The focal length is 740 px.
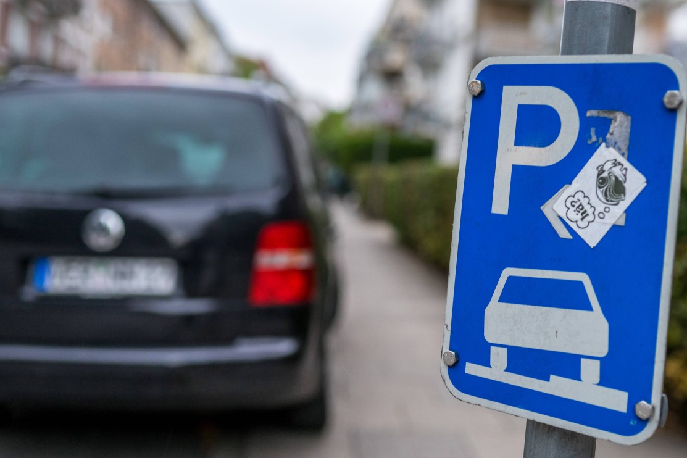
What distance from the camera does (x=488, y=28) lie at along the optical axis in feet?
105

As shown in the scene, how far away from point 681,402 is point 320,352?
95.6 inches

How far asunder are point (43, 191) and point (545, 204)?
2.56 metres

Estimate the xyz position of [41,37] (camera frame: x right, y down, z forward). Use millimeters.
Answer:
(-13701, -8707, 33928)

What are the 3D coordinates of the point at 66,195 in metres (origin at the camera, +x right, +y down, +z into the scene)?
(-1.21, -0.15, 3.28)

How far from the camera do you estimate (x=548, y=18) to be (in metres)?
31.0

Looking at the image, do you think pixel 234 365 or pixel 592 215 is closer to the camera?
pixel 592 215

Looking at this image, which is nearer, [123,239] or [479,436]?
[123,239]

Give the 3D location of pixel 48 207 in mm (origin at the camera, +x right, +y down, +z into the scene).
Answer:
(-1280, -93, 3250)

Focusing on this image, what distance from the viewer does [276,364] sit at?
3.24 m

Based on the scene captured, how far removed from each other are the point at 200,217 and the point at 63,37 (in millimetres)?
36923

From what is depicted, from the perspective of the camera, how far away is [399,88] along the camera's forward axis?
54556 mm

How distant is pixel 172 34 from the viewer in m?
62.8

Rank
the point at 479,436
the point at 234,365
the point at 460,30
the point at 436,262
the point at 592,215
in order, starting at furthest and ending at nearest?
1. the point at 460,30
2. the point at 436,262
3. the point at 479,436
4. the point at 234,365
5. the point at 592,215

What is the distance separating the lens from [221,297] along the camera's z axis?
10.5 feet

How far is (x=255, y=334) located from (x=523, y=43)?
30.5 m

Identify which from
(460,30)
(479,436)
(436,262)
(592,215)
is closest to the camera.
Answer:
(592,215)

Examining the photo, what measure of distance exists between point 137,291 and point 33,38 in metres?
33.5

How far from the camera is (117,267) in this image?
10.5 ft

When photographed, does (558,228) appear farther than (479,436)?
No

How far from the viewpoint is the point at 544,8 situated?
31598mm

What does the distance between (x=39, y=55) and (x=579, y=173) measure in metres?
35.9

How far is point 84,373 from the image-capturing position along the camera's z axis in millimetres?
3143
